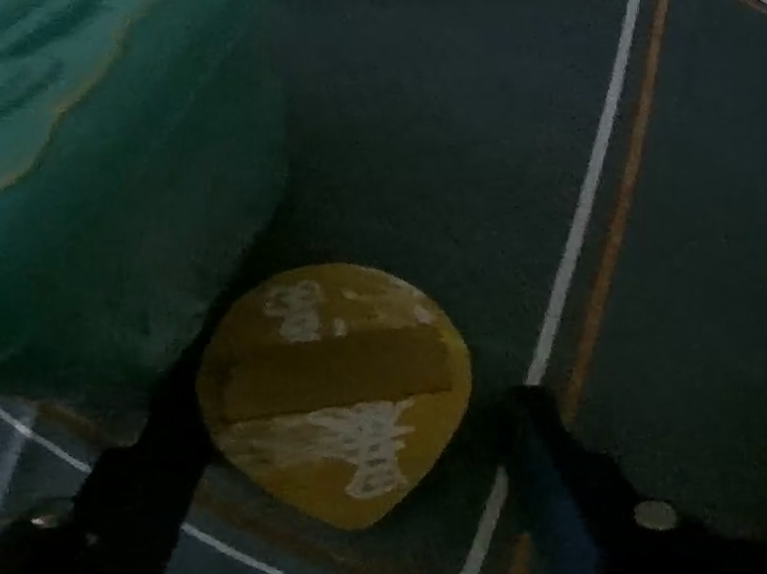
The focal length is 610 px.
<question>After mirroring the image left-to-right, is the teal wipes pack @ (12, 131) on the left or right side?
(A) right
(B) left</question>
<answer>(A) right</answer>
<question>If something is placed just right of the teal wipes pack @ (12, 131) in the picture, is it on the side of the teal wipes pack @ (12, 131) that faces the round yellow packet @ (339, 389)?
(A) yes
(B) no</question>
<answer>(A) yes</answer>
